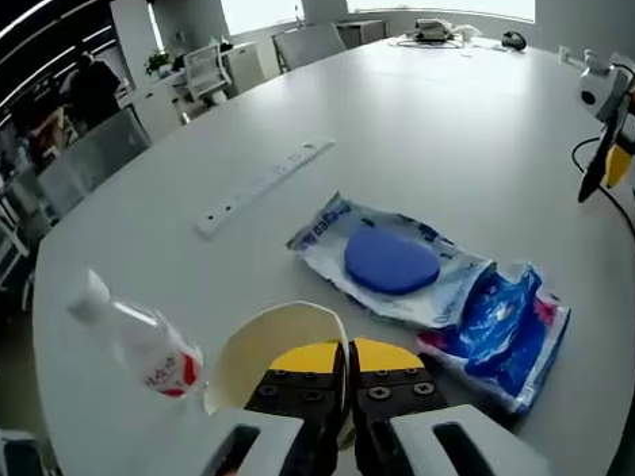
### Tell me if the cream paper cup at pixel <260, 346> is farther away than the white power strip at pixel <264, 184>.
No.

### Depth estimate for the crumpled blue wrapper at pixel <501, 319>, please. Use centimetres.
That's 20.2 centimetres.

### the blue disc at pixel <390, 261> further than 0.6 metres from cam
No.

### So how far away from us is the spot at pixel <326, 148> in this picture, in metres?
Around 0.513 metres.

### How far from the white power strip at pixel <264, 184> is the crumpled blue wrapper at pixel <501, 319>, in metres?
Around 0.398 metres.

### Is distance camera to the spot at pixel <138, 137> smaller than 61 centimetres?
No.

